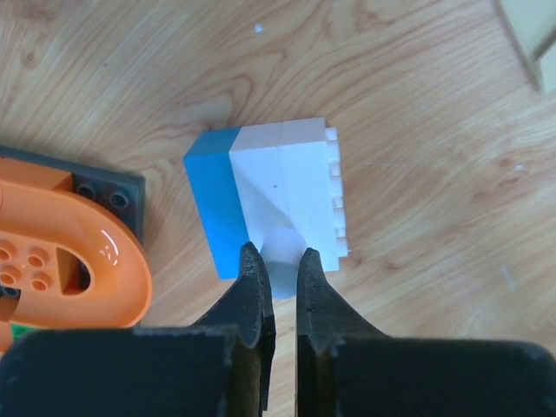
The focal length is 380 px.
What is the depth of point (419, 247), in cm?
20.3
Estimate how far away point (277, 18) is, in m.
0.150
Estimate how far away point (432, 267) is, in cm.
21.0
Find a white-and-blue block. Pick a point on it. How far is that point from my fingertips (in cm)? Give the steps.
Where the fingertips would meet: pixel (287, 256), depth: about 14.9 cm
White-and-blue block: pixel (261, 167), depth: about 14.9 cm
Forward = object depth - fingertip depth = 14.9 - 14.9 = 0.0 cm
Right of the fingertips: about -1.0 cm
Down from the fingertips: about -3.5 cm
Total distance = sqrt(forward^2 + right^2 + down^2) = sqrt(0.0^2 + (-1.0)^2 + (-3.5)^2) = 3.6 cm
